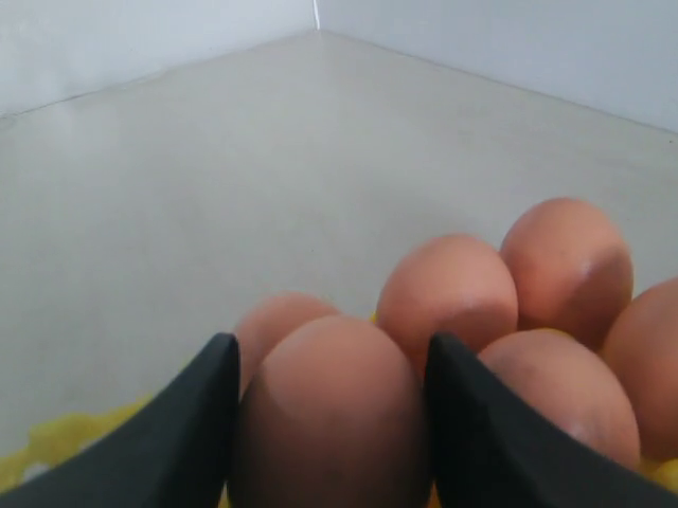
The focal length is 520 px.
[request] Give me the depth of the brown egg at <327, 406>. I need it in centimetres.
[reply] 8.9 centimetres.
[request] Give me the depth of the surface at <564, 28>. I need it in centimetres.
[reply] 38.6 centimetres.
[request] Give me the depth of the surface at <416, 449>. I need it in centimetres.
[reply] 9.5 centimetres.
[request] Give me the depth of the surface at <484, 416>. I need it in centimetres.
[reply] 8.2 centimetres.
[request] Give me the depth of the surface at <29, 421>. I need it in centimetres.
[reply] 21.7 centimetres.
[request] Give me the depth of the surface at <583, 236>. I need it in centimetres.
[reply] 16.3 centimetres.
